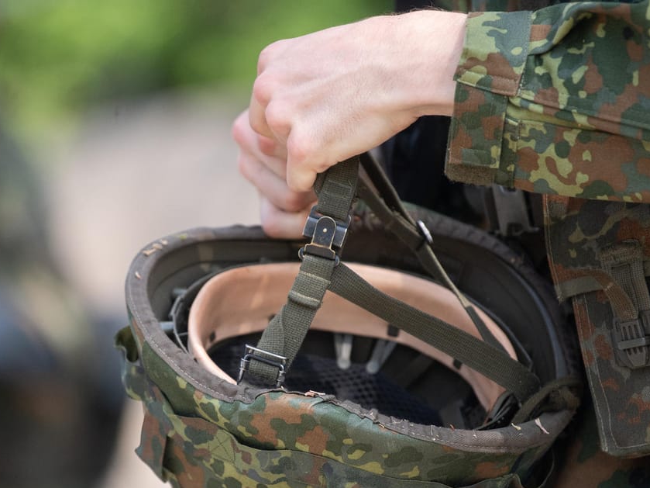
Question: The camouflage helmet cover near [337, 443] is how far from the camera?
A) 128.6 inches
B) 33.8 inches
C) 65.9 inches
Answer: B

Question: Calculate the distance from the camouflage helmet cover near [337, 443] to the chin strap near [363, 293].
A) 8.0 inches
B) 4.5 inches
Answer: B

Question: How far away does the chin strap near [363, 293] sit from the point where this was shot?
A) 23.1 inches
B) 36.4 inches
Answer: B

